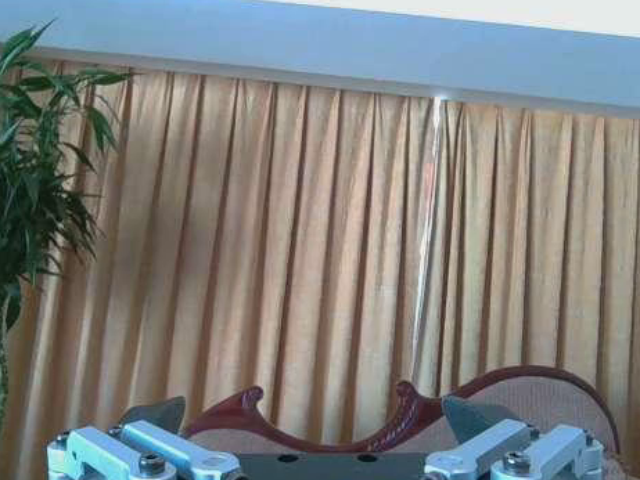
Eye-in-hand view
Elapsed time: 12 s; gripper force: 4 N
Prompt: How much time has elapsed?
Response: 12 seconds have elapsed.

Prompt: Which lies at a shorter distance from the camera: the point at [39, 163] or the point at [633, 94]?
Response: the point at [39, 163]

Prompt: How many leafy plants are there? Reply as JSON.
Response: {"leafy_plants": 1}

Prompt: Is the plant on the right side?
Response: No, it's on the left.

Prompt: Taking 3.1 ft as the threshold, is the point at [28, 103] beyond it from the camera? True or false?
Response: true

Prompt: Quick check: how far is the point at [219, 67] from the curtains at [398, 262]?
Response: ~4.2 ft

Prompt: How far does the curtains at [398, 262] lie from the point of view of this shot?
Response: ~8.6 ft

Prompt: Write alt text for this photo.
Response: A robot gripper points toward carved wooden furniture in front of closed tan curtains, with a leafy green plant on the left.

